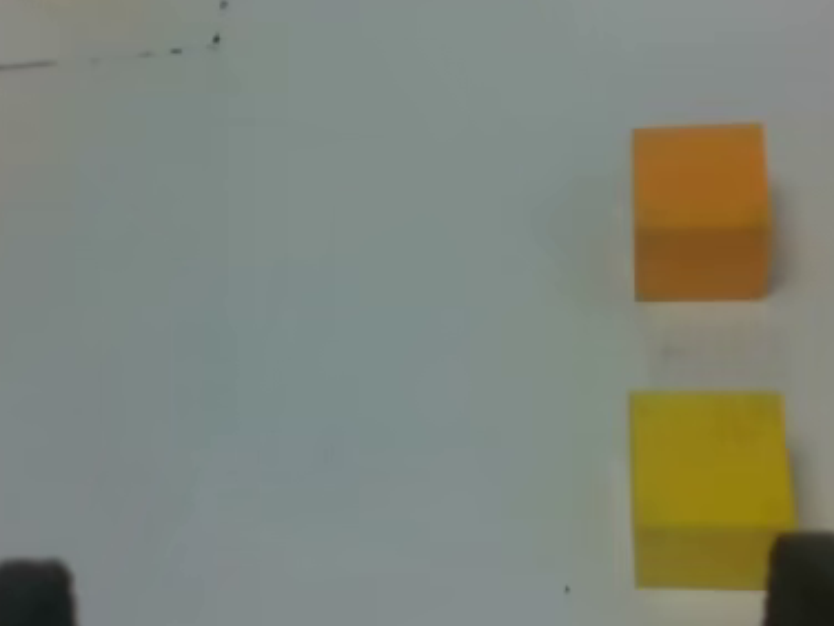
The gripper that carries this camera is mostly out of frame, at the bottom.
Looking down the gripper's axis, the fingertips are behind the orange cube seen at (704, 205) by 28.2 cm.
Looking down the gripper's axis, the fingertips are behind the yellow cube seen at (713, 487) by 20.1 cm.
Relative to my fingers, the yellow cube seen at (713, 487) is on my right.
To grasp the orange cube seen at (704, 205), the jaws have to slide right.
